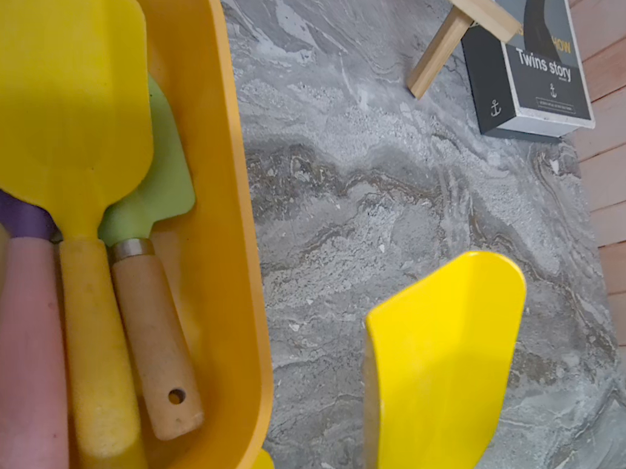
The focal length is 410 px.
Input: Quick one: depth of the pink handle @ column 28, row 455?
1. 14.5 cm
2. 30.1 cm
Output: 1.
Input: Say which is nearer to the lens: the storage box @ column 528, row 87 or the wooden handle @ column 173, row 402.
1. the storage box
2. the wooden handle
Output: 2.
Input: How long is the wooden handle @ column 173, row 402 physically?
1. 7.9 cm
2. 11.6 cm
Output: 1.
